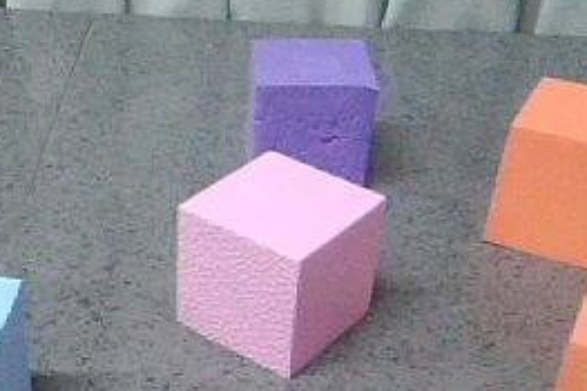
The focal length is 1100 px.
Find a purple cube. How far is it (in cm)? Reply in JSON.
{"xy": [313, 83], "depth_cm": 53.1}
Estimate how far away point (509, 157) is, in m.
0.503
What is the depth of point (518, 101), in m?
0.654
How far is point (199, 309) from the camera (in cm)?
46.3
